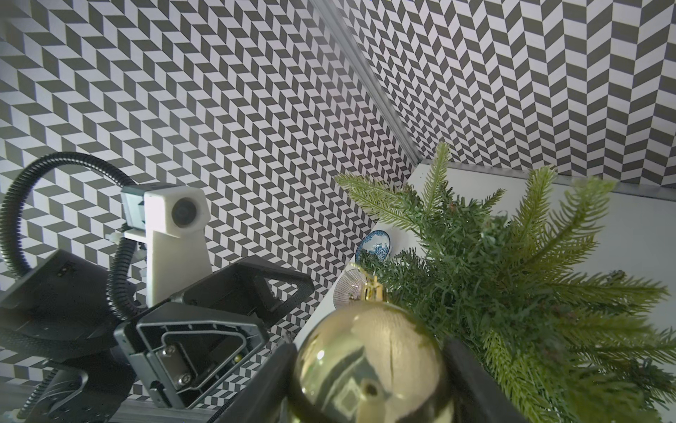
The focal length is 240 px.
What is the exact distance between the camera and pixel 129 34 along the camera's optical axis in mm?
408

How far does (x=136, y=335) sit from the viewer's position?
0.157m

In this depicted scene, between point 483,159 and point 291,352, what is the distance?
0.664m

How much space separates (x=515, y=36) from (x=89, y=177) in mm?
758

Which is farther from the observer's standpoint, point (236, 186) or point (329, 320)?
point (236, 186)

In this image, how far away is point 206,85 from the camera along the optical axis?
486 millimetres

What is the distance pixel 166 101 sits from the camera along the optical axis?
0.461 m

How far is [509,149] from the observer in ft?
1.739

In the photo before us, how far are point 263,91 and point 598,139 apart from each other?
64.1 centimetres

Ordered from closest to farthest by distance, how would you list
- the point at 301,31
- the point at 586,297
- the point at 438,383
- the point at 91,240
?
the point at 438,383, the point at 586,297, the point at 91,240, the point at 301,31

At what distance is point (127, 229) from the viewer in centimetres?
18.2

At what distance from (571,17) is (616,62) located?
0.263 ft

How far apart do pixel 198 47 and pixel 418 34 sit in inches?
16.91

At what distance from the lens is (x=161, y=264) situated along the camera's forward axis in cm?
17.5

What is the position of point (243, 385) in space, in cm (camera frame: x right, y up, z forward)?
(-31.3, -46.5, 70.3)

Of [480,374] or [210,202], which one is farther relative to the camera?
[210,202]

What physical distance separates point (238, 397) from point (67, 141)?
592mm

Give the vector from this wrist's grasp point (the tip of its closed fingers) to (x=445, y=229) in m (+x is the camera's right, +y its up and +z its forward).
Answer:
(0.065, 0.043, 0.075)

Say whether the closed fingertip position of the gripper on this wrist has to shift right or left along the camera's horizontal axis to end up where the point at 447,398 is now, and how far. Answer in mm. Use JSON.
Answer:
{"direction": "right", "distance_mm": 24}

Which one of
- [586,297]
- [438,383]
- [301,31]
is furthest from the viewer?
[301,31]

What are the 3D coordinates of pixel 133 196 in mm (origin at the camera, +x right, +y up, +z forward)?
(-155, 15, 170)

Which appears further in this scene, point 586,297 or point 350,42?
point 350,42

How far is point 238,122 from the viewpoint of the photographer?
53.7 centimetres

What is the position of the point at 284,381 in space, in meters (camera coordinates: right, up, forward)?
(-0.021, -0.051, 0.078)

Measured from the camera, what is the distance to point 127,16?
40.0cm

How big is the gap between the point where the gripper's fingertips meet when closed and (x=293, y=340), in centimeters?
71.7

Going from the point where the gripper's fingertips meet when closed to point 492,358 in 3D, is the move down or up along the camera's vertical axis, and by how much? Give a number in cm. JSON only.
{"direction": "down", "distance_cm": 3.0}
